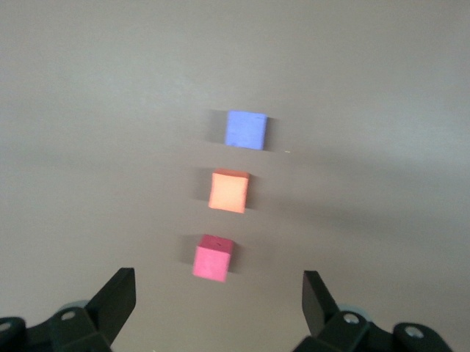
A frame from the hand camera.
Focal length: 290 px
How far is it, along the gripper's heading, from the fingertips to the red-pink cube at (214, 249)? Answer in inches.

13.7 in

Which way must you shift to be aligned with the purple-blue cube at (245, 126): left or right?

right

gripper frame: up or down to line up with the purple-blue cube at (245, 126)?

up

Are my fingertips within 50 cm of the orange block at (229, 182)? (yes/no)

yes

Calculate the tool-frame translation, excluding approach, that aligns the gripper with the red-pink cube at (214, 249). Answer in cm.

3.1 cm to the left; 9.8 cm down

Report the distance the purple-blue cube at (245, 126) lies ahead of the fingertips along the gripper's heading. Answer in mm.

318 mm

